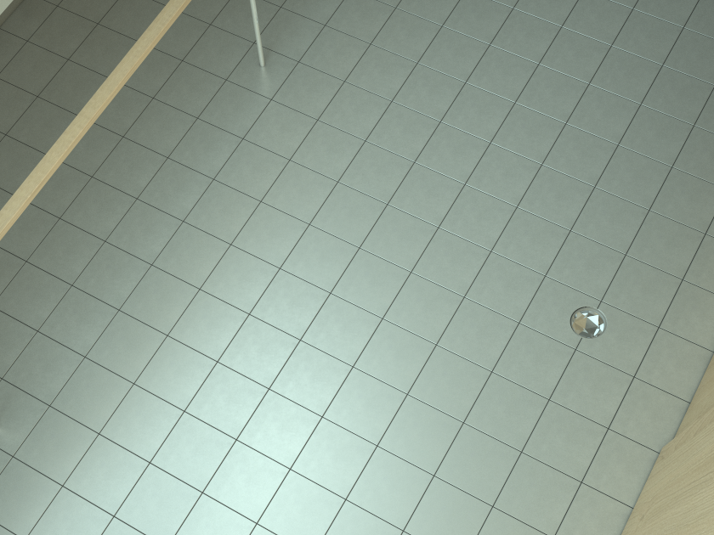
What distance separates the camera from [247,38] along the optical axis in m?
5.01

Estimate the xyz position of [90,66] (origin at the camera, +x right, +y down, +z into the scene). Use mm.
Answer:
(-1659, -1200, 4915)

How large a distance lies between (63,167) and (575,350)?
10.2 ft

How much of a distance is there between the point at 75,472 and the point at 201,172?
1899 mm

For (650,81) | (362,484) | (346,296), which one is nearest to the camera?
(362,484)

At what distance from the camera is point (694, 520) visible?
8.01 feet

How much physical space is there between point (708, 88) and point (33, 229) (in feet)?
13.1

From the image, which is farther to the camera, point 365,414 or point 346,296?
point 346,296

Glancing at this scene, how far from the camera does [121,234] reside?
4.25 metres

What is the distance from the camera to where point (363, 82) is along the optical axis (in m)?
4.81

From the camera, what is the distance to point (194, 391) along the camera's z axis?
3731 mm

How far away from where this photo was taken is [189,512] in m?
3.38

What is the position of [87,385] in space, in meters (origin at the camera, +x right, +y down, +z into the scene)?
(-1.43, 0.61, 3.75)

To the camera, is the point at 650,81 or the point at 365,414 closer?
the point at 365,414

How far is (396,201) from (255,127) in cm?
98

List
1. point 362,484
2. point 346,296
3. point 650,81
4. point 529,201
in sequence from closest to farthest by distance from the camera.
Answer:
point 362,484
point 346,296
point 529,201
point 650,81

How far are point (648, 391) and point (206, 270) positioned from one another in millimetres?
2434

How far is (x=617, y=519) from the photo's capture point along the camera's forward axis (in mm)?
3356

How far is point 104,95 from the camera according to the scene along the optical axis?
3.61 meters

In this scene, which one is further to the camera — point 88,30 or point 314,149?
point 88,30

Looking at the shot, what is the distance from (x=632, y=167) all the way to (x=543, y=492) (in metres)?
2.01

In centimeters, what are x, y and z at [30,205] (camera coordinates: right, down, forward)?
(-190, -35, 437)

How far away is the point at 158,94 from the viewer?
15.7 ft
